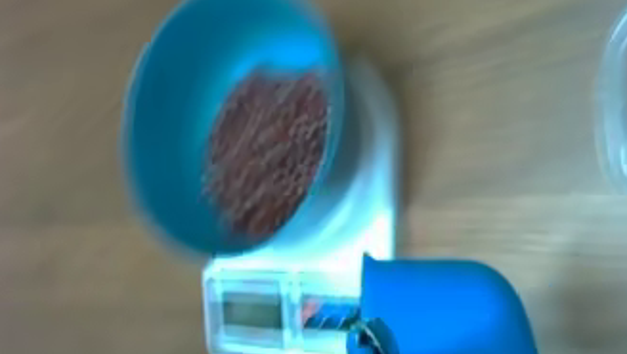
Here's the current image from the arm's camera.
How far does the camera sit from the surface at <243, 44>? Report lengths in cm. Leave out the unit. 43.2
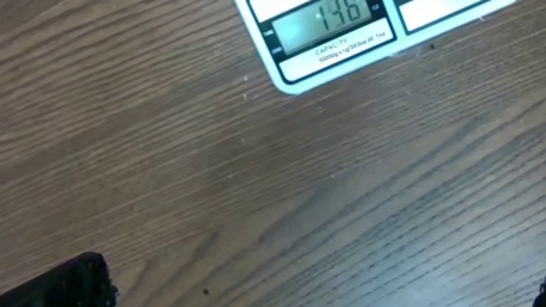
How far does the camera sit from the bare wood table located at <96, 146>? Report lengths in cm. Leave out the unit. 30.2
